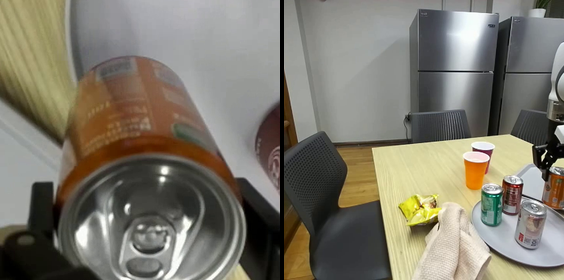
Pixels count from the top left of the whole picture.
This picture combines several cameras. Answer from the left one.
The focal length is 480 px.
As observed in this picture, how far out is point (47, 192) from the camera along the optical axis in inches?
5.90

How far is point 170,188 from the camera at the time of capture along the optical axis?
13.9cm

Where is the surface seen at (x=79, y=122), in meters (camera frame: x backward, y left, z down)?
(-0.169, 0.021, -0.006)

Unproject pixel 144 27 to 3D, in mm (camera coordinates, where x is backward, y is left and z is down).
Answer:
(-270, -2, -61)

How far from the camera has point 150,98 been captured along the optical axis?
166 mm

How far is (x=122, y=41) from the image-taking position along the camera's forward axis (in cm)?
27.1

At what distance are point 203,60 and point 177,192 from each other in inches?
6.08

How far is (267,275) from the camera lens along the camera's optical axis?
0.466ft

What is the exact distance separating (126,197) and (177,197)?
0.01 metres

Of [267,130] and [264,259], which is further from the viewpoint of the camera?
[267,130]

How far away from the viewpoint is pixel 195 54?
0.28m

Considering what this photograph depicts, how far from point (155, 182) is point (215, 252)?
0.03 meters

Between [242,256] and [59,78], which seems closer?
[242,256]

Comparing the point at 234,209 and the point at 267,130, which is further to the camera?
the point at 267,130

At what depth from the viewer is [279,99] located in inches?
11.52

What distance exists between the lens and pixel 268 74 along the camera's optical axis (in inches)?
11.28

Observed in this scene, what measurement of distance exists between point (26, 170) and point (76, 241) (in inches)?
6.54

